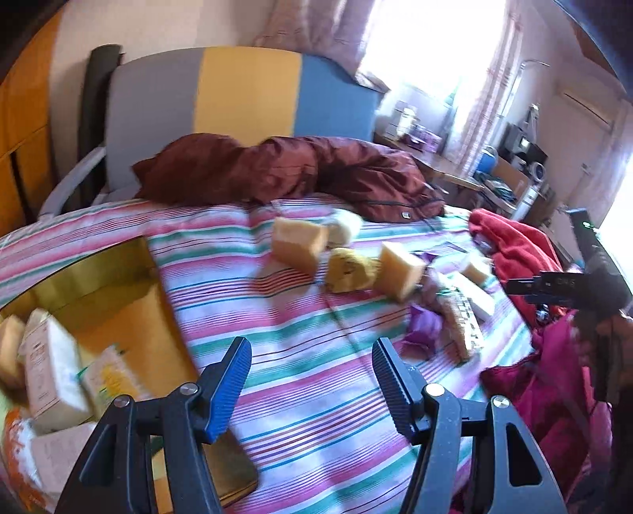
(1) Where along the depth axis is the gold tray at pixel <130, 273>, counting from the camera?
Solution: It's about 241 mm away.
